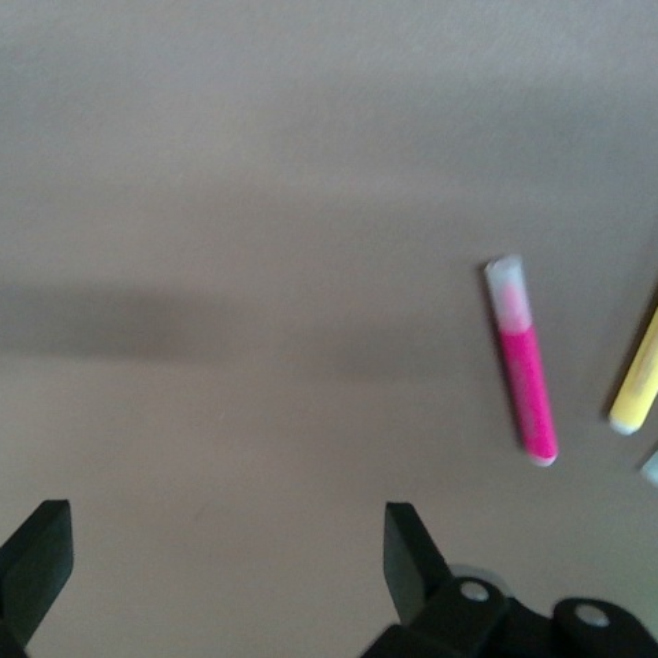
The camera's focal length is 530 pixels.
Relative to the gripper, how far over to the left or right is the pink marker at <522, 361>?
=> right by 144 millimetres
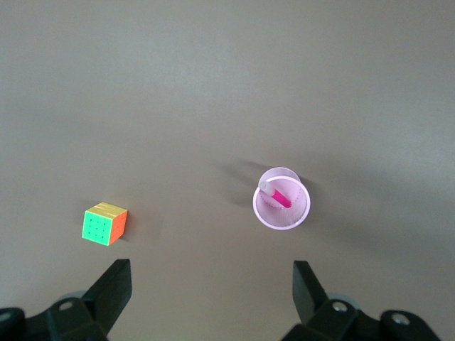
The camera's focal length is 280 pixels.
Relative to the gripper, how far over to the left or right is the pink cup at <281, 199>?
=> right by 101 millimetres
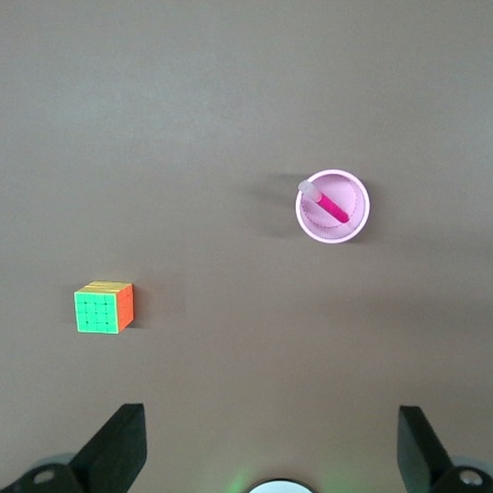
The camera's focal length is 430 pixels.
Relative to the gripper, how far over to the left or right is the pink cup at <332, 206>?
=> right by 54 millimetres
